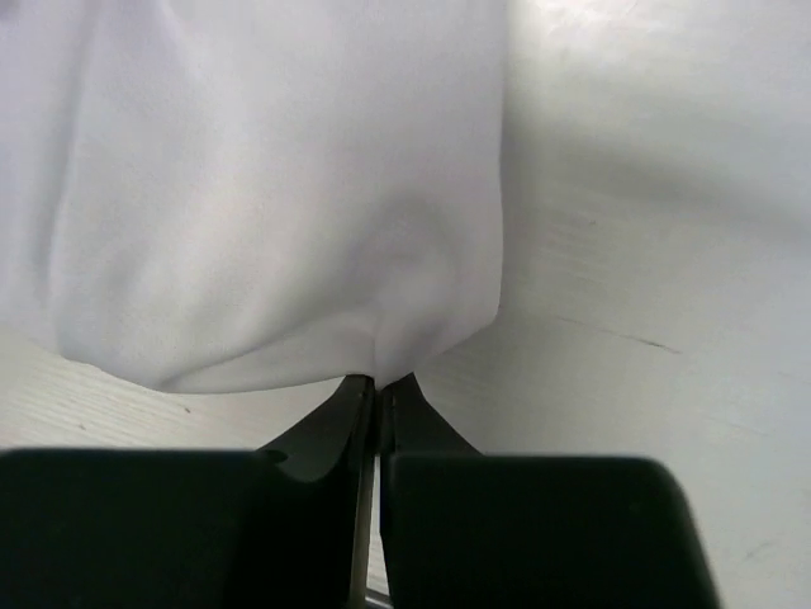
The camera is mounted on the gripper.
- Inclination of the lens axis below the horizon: 62°
